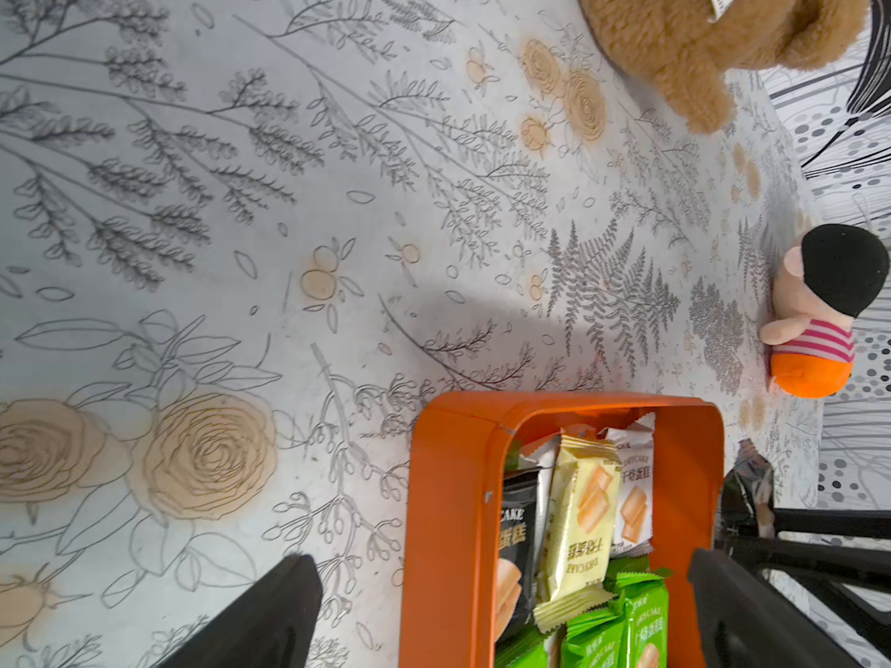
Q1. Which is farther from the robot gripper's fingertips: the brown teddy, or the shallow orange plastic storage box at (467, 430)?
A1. the brown teddy

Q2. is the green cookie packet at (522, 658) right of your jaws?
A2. yes

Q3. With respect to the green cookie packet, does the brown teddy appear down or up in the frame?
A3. up

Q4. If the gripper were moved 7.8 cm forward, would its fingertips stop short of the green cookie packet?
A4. no

